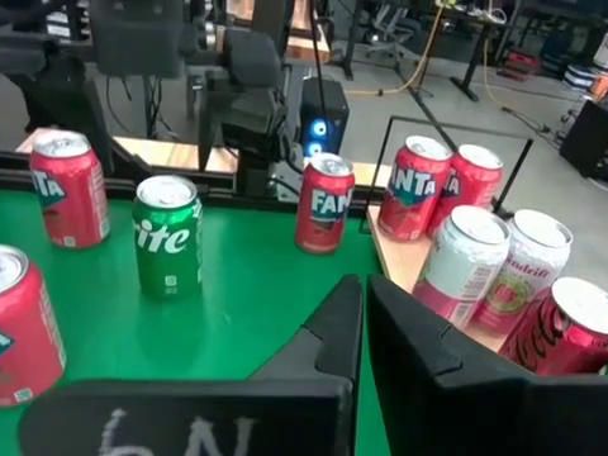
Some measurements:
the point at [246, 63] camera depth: 29.9cm
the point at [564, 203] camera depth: 261.4cm
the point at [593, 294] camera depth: 29.9cm
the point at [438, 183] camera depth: 47.3cm
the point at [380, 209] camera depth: 53.1cm
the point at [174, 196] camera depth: 39.5cm
